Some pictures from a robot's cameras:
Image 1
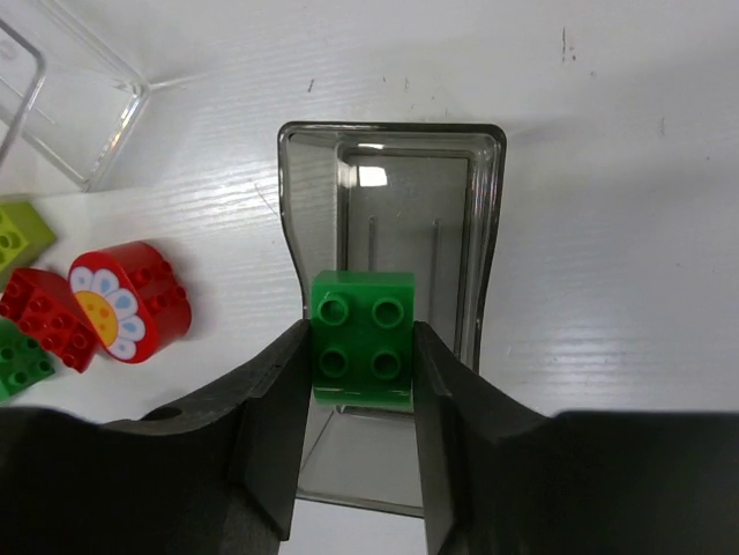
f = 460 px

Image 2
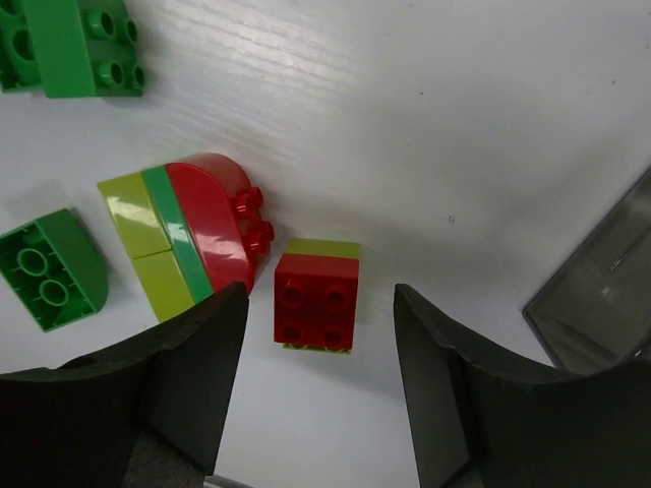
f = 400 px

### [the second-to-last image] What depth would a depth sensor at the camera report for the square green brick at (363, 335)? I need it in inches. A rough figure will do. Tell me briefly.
Close to 5 inches.

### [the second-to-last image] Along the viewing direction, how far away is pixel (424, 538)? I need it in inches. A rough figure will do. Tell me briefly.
Roughly 11 inches from the viewpoint.

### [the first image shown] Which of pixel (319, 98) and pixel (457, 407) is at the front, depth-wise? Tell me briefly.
Pixel (457, 407), I think.

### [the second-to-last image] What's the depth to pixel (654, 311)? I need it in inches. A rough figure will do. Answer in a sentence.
I'd say 9 inches.

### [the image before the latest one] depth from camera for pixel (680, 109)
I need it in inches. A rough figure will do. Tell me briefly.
About 8 inches from the camera.

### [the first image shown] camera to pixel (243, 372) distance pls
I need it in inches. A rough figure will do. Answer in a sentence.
The camera is 4 inches from pixel (243, 372).

